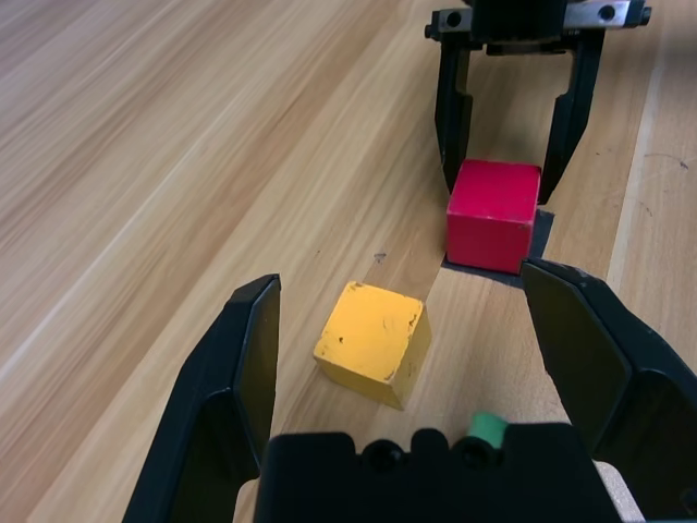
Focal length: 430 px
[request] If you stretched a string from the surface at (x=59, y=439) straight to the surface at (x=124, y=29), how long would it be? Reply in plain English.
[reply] From the surface at (x=59, y=439) to the surface at (x=124, y=29) it is 0.404 m.
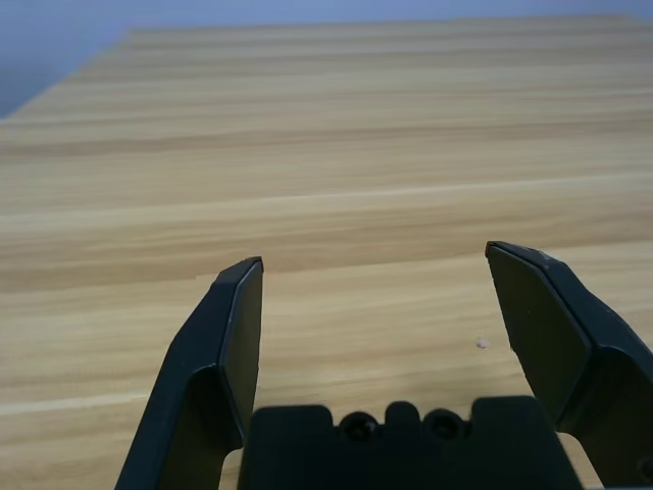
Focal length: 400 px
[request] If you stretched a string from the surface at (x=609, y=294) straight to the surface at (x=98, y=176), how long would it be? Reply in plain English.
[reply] From the surface at (x=609, y=294) to the surface at (x=98, y=176) it is 0.382 m.
